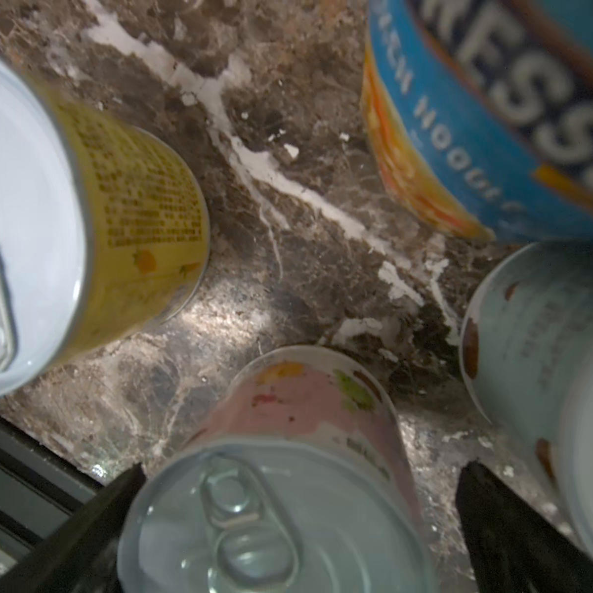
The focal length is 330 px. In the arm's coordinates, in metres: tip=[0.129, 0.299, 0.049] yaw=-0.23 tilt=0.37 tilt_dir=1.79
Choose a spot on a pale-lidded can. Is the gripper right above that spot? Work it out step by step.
Pale-lidded can: at (20, 219)
Where the gripper would land: (301, 481)
Error right in the picture ≈ -0.058 m
Error up in the picture ≈ 0.068 m
Picture right, in the arm's axes = (cos(yaw), sin(yaw)) = (cos(-0.23), sin(-0.23)) = (0.974, -0.228)
Picture up, in the arm's axes = (-sin(yaw), cos(yaw)) = (0.228, 0.974)
Move = error right · picture right + error up · picture up = -0.058 · (0.974, -0.228) + 0.068 · (0.228, 0.974) = (-0.041, 0.079) m
Goal = tip + move = (0.129, 0.299) + (-0.041, 0.079) = (0.088, 0.378) m
Distance to move = √((-0.041)² + 0.079²) = 0.089 m
Lined up (within 0.02 m)? 0.089 ≥ 0.02, so no
